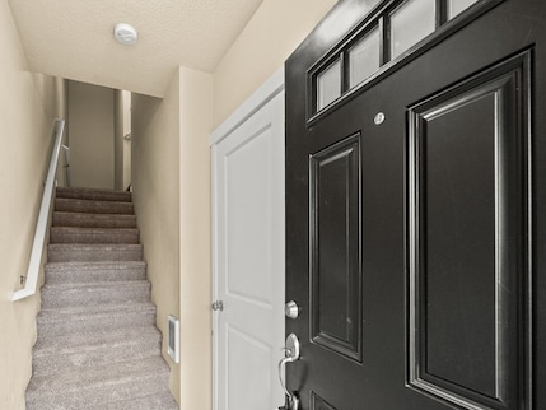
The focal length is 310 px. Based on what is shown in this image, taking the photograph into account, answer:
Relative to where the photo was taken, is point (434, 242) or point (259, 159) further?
point (259, 159)

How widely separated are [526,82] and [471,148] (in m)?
0.12

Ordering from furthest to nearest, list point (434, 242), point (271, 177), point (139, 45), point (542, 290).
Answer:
point (139, 45) > point (271, 177) > point (434, 242) > point (542, 290)

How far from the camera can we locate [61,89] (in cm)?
333

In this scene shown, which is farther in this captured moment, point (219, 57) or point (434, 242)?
point (219, 57)

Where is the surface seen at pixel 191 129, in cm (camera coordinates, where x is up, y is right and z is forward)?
(51, -57, 204)

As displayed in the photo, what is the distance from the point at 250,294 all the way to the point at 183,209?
2.47 feet

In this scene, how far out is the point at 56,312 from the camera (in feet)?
6.86

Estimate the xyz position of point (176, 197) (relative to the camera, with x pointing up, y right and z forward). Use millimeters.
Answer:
(47, -689, 2038)

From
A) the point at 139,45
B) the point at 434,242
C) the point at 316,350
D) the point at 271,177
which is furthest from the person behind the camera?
the point at 139,45

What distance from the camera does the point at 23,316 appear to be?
1.56 metres

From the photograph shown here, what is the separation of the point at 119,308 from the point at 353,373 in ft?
7.10

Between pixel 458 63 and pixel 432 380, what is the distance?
616 millimetres

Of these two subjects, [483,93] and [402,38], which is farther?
[402,38]

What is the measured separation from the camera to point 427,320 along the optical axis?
2.24 ft

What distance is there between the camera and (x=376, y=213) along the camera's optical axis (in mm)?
797

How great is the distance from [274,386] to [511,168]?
1.28 meters

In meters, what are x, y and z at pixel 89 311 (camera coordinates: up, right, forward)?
(-0.87, -1.50, 2.22)

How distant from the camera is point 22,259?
1.59 metres

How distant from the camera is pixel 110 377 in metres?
1.90

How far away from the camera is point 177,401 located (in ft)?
6.30

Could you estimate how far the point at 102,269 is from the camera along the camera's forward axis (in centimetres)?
257

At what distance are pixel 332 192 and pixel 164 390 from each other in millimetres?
1971
